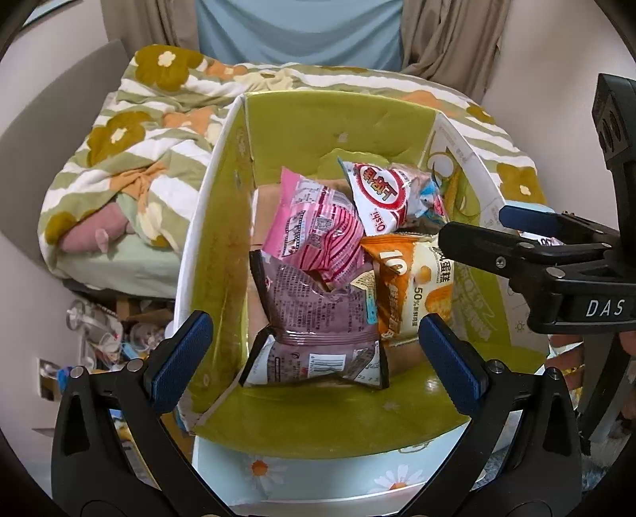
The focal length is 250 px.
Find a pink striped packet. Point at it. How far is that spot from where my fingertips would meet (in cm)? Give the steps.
Where the fingertips would meet: at (316, 308), depth: about 13.1 cm
Pink striped packet: at (317, 230), depth: about 20.4 cm
Ahead = object depth - fingertip depth = 20.4 - 13.1 = 7.3 cm
Right of the fingertips: about 0.0 cm
Down from the fingertips: about -4.6 cm
Total distance = sqrt(ahead^2 + right^2 + down^2) = sqrt(7.3^2 + 0.0^2 + (-4.6)^2) = 8.6 cm
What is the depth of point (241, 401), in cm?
13.9
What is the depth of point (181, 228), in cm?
45.3
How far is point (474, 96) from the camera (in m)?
1.055
